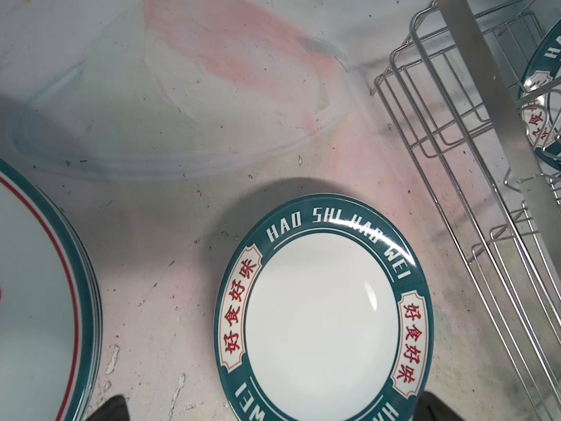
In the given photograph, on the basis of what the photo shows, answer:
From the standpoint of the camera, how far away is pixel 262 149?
0.242 m

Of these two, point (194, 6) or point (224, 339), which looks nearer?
point (224, 339)

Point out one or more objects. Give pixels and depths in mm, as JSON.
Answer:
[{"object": "loose plate", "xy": [318, 328], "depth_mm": 226}]

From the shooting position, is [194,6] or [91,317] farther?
[194,6]

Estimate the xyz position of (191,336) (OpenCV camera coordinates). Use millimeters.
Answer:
(-62, 82, 192)

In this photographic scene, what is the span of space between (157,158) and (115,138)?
0.095ft

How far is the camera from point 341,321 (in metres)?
0.234

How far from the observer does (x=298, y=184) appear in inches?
9.72

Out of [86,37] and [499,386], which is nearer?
[86,37]

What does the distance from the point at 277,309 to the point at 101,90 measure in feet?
0.632

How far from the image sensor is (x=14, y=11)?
19.7 centimetres

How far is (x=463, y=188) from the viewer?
31.9cm

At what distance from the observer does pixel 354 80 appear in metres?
0.293

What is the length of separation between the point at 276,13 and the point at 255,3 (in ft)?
0.066

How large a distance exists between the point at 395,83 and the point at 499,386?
303mm

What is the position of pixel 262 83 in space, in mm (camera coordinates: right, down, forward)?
(-16, -98, 255)

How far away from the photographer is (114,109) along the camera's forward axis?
20.6 centimetres

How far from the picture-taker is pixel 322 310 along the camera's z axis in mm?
230
